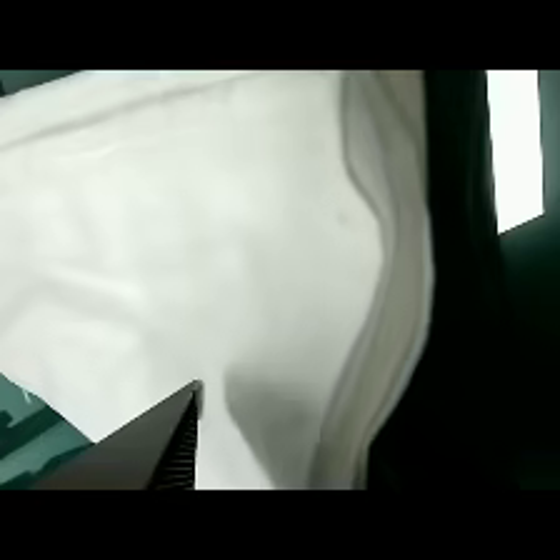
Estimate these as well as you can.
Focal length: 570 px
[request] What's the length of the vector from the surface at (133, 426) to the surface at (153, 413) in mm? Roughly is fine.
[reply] About 9 mm.
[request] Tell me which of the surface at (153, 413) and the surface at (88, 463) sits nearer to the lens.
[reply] The surface at (88, 463).
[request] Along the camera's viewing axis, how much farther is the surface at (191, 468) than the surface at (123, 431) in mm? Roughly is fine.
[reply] About 24 mm.
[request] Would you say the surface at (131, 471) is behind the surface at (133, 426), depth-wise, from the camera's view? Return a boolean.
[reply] False
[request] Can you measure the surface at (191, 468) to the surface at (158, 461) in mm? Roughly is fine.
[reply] About 33 mm.
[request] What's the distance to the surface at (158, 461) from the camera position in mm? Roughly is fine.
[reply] About 122 mm.
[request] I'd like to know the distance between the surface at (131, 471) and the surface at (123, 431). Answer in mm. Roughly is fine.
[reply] About 19 mm.
